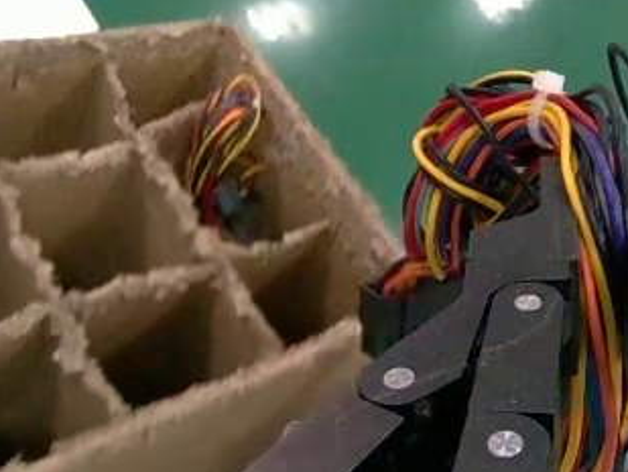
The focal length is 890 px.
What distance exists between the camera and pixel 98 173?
1.953 ft

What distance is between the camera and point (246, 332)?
1.837 ft

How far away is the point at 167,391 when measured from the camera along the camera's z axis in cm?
64.9

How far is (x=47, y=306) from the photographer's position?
0.518m

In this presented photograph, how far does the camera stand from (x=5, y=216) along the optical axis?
1.810 ft

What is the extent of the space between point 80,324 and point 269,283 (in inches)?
5.67

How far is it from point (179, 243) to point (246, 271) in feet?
0.147

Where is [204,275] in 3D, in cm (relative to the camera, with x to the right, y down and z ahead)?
(-6.1, 2.3, 56.3)

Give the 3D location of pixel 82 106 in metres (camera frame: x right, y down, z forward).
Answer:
(-0.152, -0.089, 0.654)

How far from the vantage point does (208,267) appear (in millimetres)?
564

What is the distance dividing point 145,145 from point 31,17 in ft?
1.447

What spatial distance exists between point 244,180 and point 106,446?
24.8 cm

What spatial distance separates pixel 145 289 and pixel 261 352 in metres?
0.075

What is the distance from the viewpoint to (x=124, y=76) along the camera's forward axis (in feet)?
2.133

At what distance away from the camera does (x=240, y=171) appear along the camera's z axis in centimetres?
66.0

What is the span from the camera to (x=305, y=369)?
52.6 cm

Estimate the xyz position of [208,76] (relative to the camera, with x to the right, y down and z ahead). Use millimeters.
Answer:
(-74, -119, 691)
